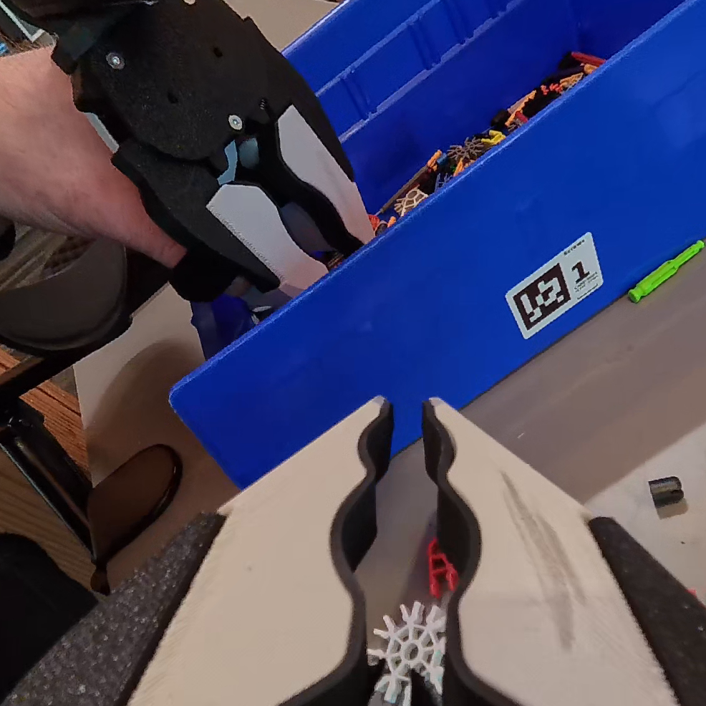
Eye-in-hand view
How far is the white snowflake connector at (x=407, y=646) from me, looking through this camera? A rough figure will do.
Maybe 20 cm.
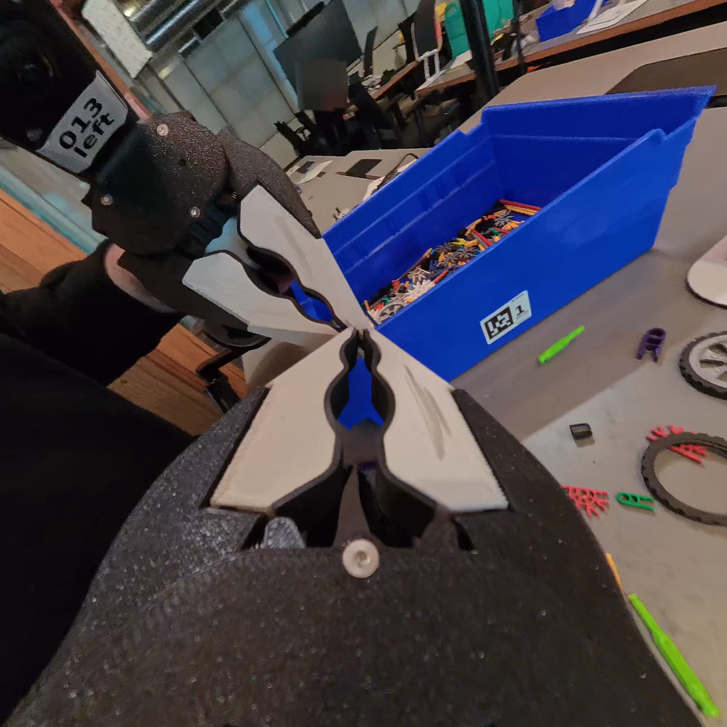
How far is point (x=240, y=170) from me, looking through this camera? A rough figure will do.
Maybe 15 cm.
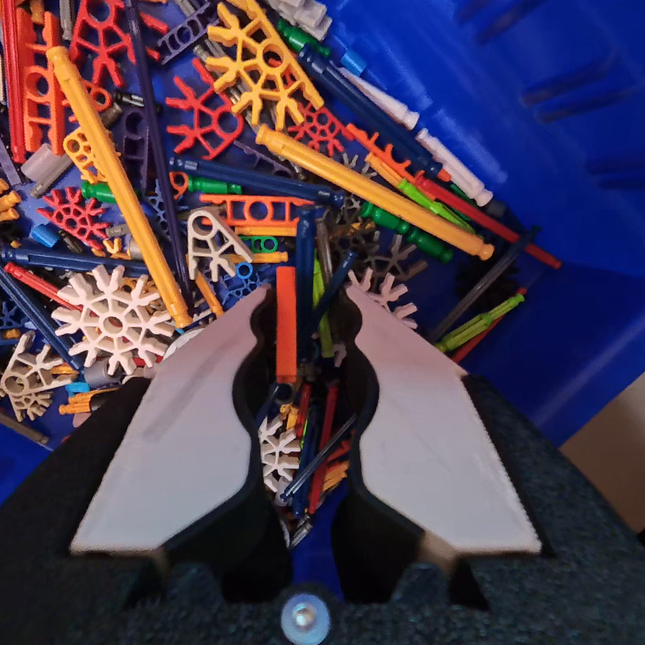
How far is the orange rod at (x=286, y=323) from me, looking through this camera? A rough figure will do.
Maybe 13 cm.
